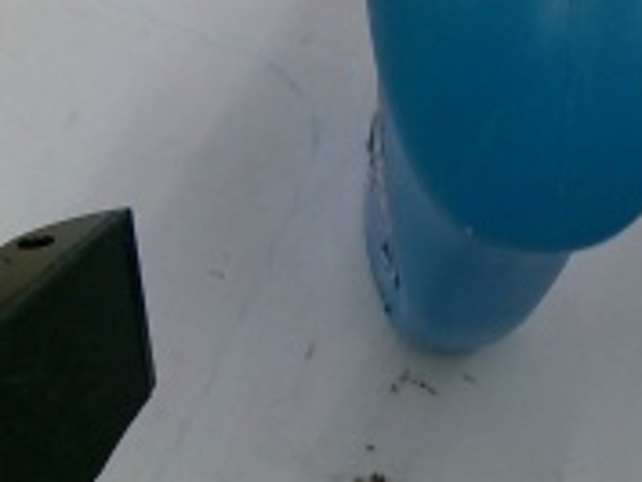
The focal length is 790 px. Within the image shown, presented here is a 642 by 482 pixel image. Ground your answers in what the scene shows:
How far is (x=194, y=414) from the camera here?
0.838 feet

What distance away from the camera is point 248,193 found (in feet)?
0.89

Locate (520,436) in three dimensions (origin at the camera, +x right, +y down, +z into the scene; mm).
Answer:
(64, 63, 247)

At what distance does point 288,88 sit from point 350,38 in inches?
1.16

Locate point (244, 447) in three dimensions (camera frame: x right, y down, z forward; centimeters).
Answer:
(-2.2, 6.4, 25.2)

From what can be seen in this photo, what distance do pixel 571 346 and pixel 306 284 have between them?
0.295 ft

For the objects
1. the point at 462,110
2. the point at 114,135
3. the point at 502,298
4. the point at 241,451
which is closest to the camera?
the point at 462,110

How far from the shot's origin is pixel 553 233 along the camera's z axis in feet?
0.38

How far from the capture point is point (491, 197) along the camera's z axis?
0.11 m

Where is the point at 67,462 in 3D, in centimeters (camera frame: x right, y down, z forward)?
(-2.5, 2.3, 8.6)

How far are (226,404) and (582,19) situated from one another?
18.8cm

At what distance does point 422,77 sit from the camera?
0.11 m

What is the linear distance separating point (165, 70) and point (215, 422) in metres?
0.12

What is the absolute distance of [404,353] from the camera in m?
0.26

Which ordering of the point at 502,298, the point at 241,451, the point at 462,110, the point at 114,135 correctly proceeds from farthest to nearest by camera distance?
the point at 114,135 → the point at 241,451 → the point at 502,298 → the point at 462,110

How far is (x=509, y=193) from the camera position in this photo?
111 mm

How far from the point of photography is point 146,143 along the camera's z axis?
0.28m

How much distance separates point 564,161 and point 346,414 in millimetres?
162

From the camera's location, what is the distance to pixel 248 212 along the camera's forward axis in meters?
0.27

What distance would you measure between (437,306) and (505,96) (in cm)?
9.8

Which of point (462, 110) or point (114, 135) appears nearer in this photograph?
point (462, 110)

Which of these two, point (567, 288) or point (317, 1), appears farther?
point (317, 1)

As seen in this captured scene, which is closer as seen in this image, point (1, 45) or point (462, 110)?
point (462, 110)
